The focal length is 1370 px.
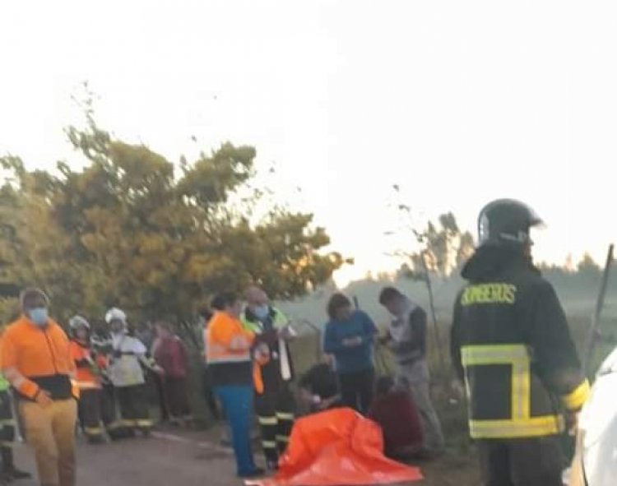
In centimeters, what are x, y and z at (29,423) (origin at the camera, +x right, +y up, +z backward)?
(-202, -130, -990)

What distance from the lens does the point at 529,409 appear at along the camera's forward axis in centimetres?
561

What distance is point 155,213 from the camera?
22781 millimetres

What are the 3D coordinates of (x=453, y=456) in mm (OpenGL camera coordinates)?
(1236, -1821, -11633)

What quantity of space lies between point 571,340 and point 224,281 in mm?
16501

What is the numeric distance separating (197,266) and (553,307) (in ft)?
54.2

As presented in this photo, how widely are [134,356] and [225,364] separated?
6047mm

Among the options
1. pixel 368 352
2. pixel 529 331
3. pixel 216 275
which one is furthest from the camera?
pixel 216 275

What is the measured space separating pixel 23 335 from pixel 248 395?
2206mm

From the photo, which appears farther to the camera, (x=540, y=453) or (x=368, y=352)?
(x=368, y=352)

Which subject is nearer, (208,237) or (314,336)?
(314,336)

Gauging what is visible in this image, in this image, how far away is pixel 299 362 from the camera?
17422 mm

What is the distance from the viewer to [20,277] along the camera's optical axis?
2691 cm

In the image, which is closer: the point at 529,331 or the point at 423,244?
the point at 529,331

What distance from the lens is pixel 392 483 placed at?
419 inches

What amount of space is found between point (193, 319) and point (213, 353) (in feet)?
35.4

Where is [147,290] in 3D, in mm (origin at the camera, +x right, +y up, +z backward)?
(-2624, -779, -22297)

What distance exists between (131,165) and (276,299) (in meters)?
3.41

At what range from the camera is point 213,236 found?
2255cm

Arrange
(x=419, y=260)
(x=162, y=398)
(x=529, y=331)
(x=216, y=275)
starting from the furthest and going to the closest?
(x=216, y=275)
(x=162, y=398)
(x=419, y=260)
(x=529, y=331)

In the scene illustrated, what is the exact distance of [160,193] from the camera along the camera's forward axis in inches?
907

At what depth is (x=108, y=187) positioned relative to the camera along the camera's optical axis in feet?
77.9

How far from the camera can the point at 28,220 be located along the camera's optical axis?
25.8 meters
